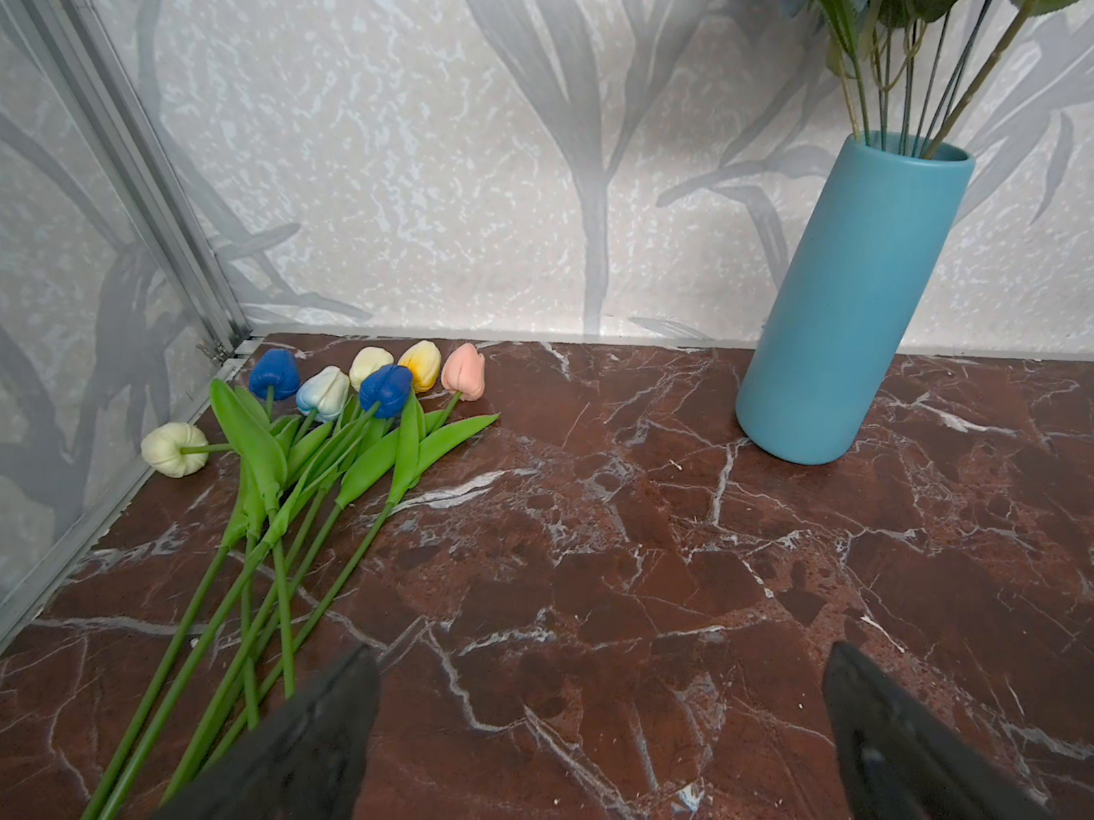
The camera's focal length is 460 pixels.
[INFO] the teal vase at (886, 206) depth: 263 millimetres
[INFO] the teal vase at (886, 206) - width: 84 millimetres
